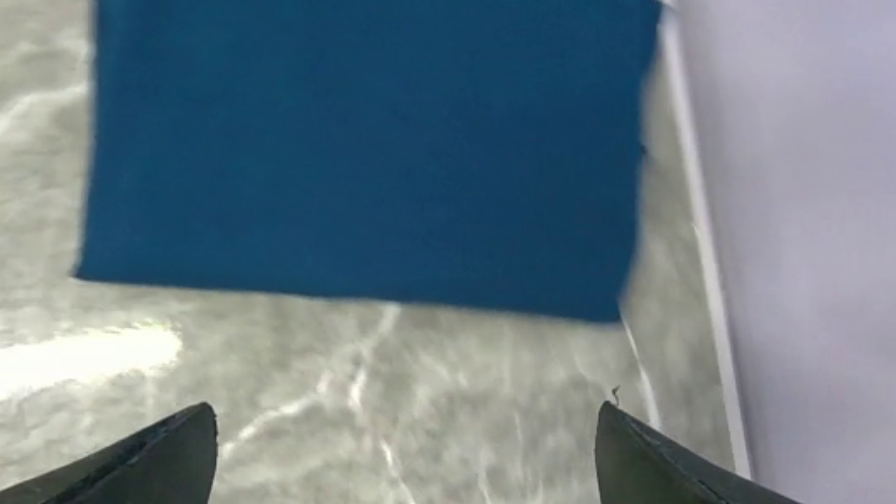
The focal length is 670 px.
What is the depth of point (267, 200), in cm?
31.1
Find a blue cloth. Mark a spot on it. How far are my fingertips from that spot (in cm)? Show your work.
Where the fingertips would meet: at (401, 424), depth ≈ 14.9 cm
Blue cloth: at (335, 117), depth ≈ 31.1 cm
Forward = object depth - fingertip depth = 31.1 - 14.9 = 16.2 cm
Right of the fingertips ≈ -3.7 cm
Down from the fingertips ≈ -12.3 cm
Total distance = sqrt(forward^2 + right^2 + down^2) = sqrt(16.2^2 + (-3.7)^2 + (-12.3)^2) = 20.7 cm
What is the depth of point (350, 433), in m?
0.31
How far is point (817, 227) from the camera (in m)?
0.28
